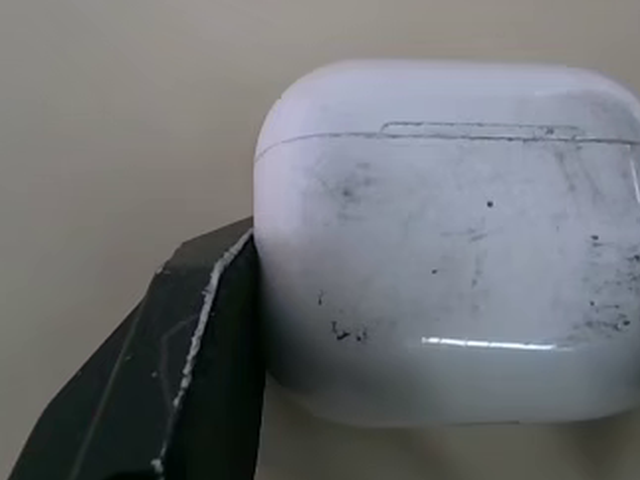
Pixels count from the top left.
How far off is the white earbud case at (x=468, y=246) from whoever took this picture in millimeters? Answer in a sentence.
I'd say 83 mm.
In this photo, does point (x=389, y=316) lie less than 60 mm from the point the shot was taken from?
No.
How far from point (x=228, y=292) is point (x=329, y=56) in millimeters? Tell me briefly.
Around 43 mm, point to point.
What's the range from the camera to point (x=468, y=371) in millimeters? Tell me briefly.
Looks like 82 mm.
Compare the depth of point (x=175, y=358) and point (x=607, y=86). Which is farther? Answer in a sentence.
Point (x=607, y=86) is further away.
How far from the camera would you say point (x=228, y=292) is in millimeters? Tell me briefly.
79 mm, roughly.
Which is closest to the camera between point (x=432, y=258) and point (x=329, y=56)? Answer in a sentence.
Point (x=432, y=258) is the nearer one.
